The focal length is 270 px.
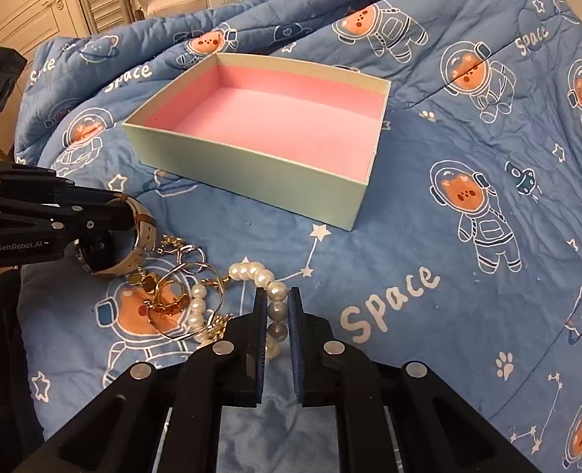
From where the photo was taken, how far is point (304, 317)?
0.331ft

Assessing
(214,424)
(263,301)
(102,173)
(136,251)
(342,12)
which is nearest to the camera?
(214,424)

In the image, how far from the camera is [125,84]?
0.874ft

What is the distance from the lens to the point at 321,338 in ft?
0.295

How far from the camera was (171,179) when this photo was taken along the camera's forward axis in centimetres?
21.3

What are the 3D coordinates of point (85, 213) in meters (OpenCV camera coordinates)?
(-0.126, -0.013, 0.129)

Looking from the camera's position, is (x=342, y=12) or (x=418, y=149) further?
(x=342, y=12)

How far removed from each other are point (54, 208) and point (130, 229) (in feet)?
0.211

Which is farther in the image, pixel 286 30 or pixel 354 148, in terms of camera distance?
pixel 286 30

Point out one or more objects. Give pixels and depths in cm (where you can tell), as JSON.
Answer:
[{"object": "blue space-bear quilt", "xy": [450, 271], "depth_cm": 16.7}, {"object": "pearl bracelet", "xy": [263, 278]}]

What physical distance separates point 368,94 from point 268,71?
4.36 inches

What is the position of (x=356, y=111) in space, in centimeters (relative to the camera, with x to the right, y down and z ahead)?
(7.1, -13.1, 25.9)

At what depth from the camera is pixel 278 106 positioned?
265 millimetres

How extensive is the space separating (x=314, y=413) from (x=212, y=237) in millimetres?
131

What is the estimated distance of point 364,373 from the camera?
70mm

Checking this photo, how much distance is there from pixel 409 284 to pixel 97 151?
31.3 centimetres

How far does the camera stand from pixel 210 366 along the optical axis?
71 millimetres

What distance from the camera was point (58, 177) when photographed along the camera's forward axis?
0.460ft
